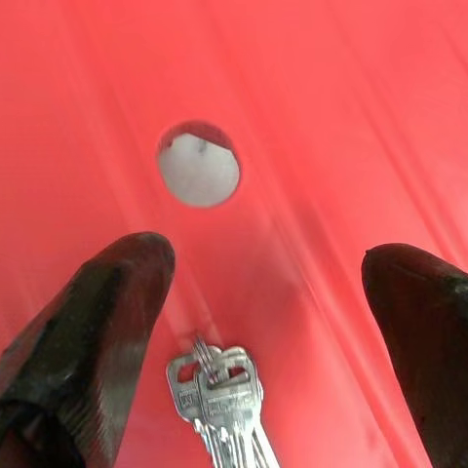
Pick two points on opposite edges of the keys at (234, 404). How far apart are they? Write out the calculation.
Real size ~ 2.4 cm
Edges: (183, 419), (263, 397)
Size in the image = sqrt((263 - 183)**2 + (419 - 397)**2) = 83 px
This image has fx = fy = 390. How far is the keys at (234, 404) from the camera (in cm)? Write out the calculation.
Depth = focal length * real size / size in the image = 390 * 2.4 / 83 = 11.3 cm
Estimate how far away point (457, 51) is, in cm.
16.0
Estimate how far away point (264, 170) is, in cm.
14.0
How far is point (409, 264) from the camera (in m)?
0.08
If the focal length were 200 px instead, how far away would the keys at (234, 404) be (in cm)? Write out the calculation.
Depth = focal length * real size / size in the image = 200 * 2.4 / 83 = 5.8 cm
